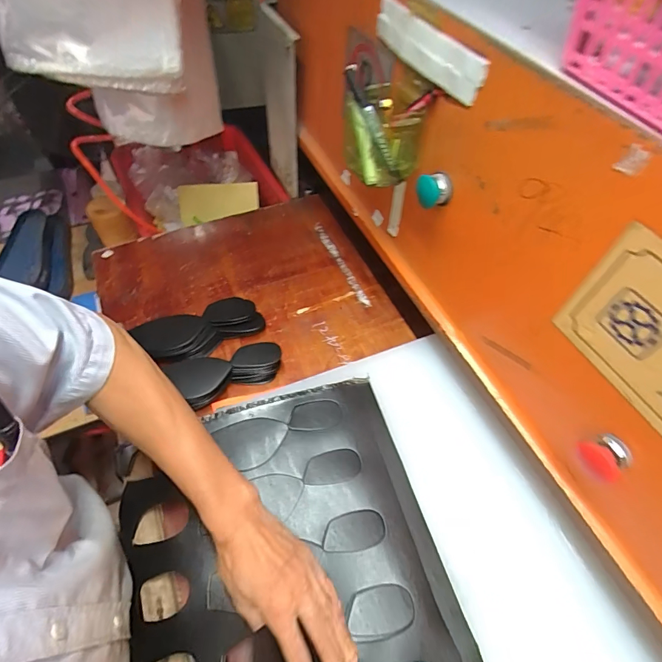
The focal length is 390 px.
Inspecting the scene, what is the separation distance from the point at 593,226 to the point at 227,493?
40.7cm

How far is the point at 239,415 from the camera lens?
1.723 feet

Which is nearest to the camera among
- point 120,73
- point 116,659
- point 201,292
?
point 116,659

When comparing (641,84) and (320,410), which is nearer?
(641,84)

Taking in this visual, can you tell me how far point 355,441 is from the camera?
51.1 centimetres

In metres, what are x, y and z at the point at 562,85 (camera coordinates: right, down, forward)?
(0.171, -0.182, 0.283)

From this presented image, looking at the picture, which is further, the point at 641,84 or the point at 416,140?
the point at 416,140

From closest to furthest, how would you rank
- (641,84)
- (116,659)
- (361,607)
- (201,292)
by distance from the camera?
(641,84), (116,659), (361,607), (201,292)

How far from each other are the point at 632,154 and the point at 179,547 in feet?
1.81

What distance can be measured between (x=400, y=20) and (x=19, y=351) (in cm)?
49.5

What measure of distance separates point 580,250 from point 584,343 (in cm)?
8.5

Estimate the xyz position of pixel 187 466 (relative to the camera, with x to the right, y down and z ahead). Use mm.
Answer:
(-140, 133, 387)

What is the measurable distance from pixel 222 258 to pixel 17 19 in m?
0.41

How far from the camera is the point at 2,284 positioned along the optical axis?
310 millimetres

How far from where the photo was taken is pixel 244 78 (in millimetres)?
1199

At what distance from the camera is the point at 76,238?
3.547 ft

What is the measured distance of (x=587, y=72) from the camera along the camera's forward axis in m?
0.30

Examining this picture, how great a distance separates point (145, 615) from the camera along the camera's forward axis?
16.61 inches

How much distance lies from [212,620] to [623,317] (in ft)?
1.54

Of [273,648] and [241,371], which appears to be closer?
[273,648]

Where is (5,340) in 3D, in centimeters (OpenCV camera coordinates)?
(-23.9, 0.6, 29.0)

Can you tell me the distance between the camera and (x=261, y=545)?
1.264ft

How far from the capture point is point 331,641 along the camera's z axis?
14.47 inches
